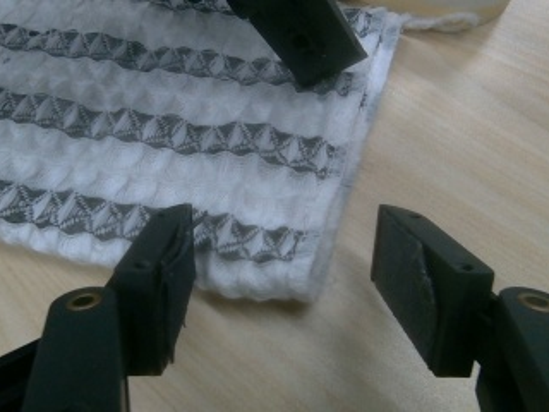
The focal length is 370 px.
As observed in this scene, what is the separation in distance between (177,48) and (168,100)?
2.7cm

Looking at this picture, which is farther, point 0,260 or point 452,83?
point 452,83

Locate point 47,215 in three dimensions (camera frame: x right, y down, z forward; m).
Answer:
(-0.073, 0.003, 0.114)

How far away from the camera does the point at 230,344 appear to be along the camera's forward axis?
0.353ft

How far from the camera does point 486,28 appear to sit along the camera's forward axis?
0.167 m

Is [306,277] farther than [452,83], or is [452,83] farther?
[452,83]

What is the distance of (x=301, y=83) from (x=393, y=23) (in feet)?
0.172

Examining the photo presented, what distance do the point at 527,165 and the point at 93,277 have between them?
15.2cm

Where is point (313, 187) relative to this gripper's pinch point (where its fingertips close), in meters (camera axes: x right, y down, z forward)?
(0.011, -0.012, 0.009)

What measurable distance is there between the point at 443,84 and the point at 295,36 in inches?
2.60

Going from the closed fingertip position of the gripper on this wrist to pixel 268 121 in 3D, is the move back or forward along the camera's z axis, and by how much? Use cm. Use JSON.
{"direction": "forward", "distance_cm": 2.0}

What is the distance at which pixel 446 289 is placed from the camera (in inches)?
2.77

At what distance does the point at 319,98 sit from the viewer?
13.8cm

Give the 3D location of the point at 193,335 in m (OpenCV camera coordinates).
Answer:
(-0.024, 0.038, 0.108)

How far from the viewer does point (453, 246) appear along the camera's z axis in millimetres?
77

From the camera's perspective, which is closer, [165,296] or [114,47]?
[165,296]

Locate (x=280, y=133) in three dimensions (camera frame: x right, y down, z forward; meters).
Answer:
(0.002, -0.025, 0.131)

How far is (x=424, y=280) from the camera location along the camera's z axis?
0.075m

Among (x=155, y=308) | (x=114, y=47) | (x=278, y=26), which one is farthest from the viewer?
(x=114, y=47)

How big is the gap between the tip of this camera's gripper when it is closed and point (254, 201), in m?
0.012

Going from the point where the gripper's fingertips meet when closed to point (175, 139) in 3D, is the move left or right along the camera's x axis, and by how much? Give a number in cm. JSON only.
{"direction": "left", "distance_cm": 3.6}

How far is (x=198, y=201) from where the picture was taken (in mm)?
116

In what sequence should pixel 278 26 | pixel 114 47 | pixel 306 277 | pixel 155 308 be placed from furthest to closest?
pixel 114 47, pixel 278 26, pixel 306 277, pixel 155 308

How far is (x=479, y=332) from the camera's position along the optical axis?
0.069m

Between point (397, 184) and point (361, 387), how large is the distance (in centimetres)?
6.6

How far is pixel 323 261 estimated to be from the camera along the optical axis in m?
0.116

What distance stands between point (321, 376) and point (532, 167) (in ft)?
0.340
